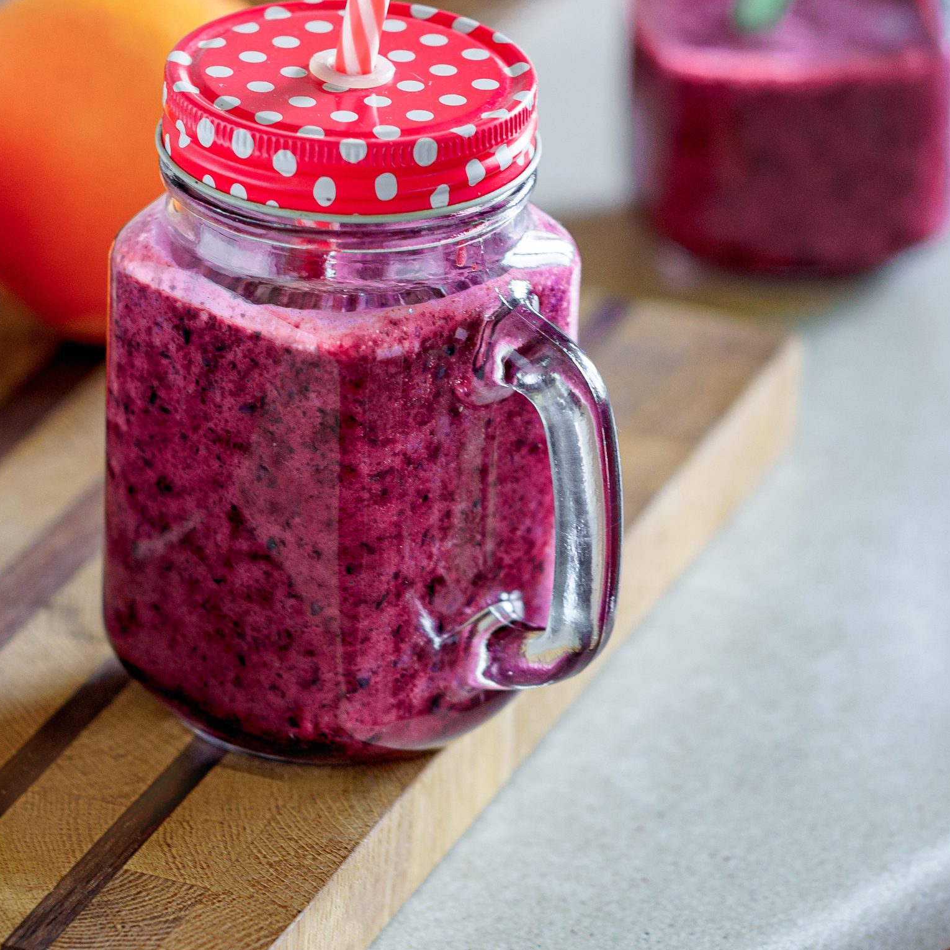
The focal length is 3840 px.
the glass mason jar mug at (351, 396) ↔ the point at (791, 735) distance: 141 mm
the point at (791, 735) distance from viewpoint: 764 mm
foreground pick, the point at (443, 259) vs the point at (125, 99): The point at (443, 259)
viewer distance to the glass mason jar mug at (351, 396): 685 mm
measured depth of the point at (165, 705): 741 mm
